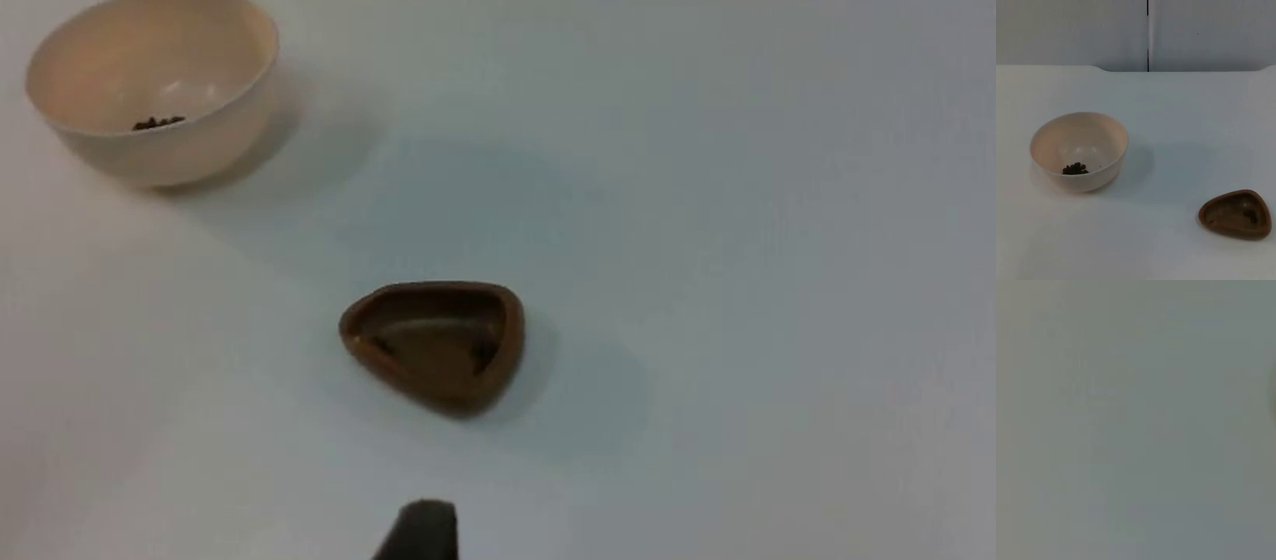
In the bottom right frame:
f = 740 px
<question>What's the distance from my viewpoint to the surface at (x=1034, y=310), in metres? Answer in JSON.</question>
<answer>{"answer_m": 0.630}</answer>
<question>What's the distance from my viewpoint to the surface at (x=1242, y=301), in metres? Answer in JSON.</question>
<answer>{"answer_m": 0.618}</answer>
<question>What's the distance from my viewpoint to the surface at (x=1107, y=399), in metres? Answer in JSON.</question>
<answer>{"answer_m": 0.552}</answer>
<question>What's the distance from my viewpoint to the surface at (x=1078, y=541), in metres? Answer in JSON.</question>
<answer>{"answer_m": 0.468}</answer>
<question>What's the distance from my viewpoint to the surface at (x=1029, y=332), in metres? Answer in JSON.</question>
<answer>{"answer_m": 0.612}</answer>
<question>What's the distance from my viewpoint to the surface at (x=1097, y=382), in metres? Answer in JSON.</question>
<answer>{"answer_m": 0.565}</answer>
